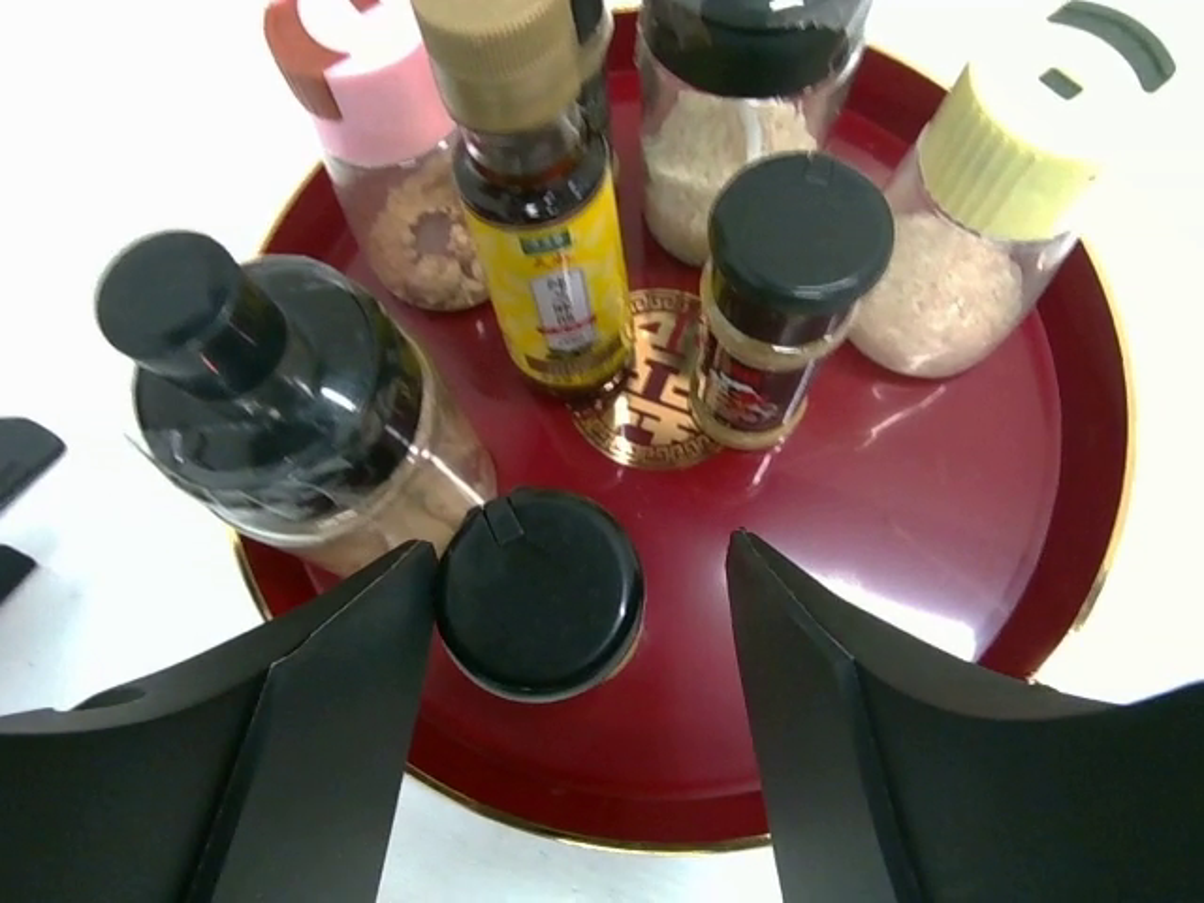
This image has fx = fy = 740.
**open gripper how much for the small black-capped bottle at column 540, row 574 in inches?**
1.5 inches

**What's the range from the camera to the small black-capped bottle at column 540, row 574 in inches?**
5.4 inches

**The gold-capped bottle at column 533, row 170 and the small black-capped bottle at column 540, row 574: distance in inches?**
3.4 inches

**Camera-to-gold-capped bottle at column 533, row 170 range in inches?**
6.3 inches

